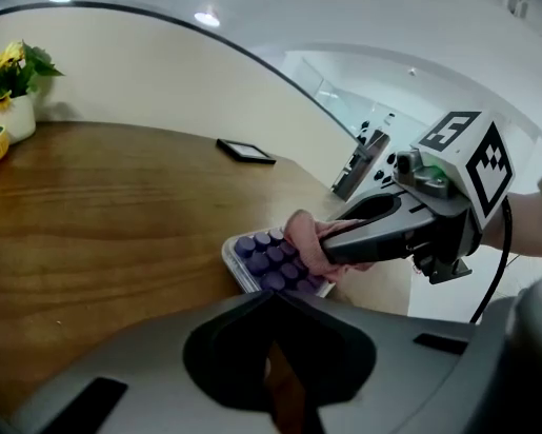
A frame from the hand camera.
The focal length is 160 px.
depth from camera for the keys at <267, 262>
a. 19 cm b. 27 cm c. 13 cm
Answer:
c. 13 cm
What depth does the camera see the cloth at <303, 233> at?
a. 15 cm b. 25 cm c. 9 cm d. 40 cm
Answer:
a. 15 cm
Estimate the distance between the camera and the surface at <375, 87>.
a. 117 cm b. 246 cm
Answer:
b. 246 cm
